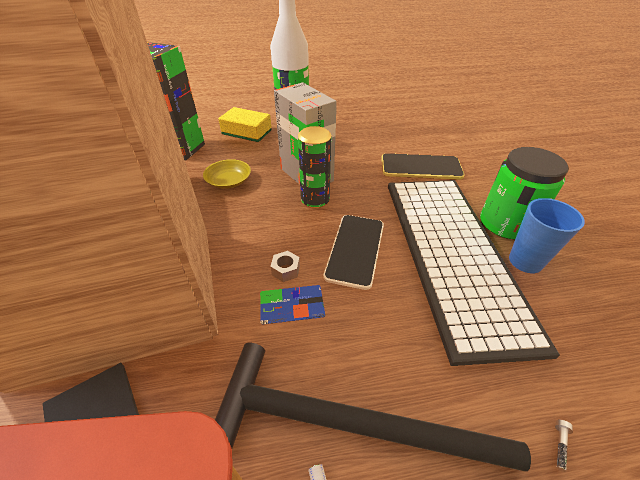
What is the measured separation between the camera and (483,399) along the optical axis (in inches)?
15.17

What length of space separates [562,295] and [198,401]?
49.8cm

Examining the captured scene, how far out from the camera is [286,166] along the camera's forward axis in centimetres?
68.6

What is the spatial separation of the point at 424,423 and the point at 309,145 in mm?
397

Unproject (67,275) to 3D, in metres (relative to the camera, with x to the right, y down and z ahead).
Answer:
(-0.224, 0.031, 0.306)

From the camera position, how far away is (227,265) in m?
0.525

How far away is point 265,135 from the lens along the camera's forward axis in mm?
809

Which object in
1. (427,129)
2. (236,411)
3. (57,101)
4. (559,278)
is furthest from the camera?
(427,129)

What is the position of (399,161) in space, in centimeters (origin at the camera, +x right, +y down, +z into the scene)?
(16.5, -16.3, 71.8)

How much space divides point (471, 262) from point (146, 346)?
448mm

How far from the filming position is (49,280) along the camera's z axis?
0.997ft

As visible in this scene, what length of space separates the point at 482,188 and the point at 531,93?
0.541 m

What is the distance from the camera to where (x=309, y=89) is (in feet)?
1.973

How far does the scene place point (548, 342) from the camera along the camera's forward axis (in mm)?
420

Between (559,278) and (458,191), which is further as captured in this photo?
(458,191)

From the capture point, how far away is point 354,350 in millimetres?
427

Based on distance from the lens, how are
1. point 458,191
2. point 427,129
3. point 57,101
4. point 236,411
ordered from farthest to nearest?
1. point 427,129
2. point 458,191
3. point 236,411
4. point 57,101

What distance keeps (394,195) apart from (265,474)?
464mm

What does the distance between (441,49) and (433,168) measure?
831 millimetres

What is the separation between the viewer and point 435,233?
0.551 meters

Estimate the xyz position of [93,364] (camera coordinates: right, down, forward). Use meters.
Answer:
(-0.263, 0.145, 0.401)

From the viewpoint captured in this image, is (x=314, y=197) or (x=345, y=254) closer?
(x=345, y=254)

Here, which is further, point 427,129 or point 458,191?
point 427,129
